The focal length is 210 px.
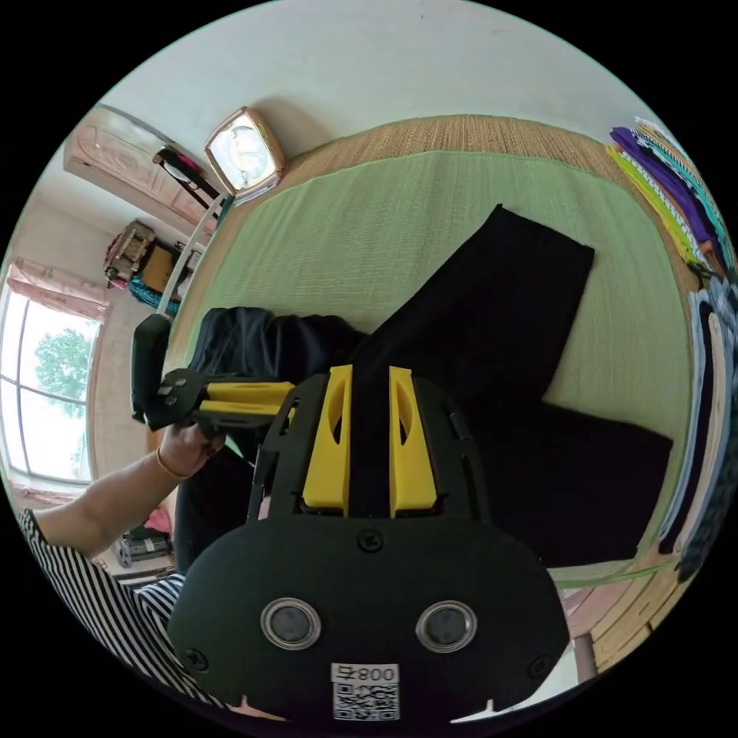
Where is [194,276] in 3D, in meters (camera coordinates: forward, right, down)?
(0.623, -0.700, -0.382)

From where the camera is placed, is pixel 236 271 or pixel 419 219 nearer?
pixel 419 219

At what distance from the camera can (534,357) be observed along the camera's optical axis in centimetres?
17.9

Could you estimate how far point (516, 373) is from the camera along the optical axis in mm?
184

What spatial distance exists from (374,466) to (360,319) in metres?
0.180

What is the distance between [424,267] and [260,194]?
0.724 meters

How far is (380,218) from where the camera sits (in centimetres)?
29.5

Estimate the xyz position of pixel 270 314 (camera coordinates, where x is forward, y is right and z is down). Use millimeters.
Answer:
(302, -156, -91)

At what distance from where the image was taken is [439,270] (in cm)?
23.6

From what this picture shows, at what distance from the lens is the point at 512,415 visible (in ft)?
0.586

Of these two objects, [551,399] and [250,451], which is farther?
[250,451]

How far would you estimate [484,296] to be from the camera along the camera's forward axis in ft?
0.688

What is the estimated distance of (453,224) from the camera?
0.242 metres

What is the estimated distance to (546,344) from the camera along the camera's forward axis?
0.175 m

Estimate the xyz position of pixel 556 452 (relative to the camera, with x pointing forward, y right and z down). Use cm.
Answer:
(15.3, 17.7, 7.5)

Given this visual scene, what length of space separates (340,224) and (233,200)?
75.6cm

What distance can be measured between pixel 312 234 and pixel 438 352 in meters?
0.337

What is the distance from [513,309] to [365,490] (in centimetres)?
25.0

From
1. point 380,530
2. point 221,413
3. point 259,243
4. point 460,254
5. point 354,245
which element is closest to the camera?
point 380,530

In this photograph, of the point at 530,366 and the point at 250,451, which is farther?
the point at 250,451

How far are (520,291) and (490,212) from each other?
0.446ft

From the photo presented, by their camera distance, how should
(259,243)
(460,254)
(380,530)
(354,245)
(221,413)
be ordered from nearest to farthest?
(380,530), (221,413), (460,254), (354,245), (259,243)

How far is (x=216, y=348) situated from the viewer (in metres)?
0.367
